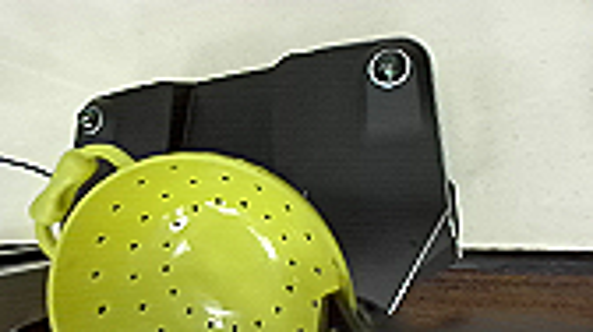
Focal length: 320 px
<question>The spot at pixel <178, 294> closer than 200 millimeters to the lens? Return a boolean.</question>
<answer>true</answer>
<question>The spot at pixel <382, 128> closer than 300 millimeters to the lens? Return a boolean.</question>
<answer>false</answer>
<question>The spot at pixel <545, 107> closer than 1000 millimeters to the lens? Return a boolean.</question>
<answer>true</answer>
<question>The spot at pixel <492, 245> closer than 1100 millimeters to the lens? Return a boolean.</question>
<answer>true</answer>
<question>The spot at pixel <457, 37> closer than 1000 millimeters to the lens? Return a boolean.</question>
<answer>true</answer>
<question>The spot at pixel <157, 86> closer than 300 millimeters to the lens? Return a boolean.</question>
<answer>false</answer>
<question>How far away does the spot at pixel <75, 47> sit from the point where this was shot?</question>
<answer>Roughly 1053 millimeters.</answer>
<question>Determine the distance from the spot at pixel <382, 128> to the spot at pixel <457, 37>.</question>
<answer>Around 408 millimeters.</answer>
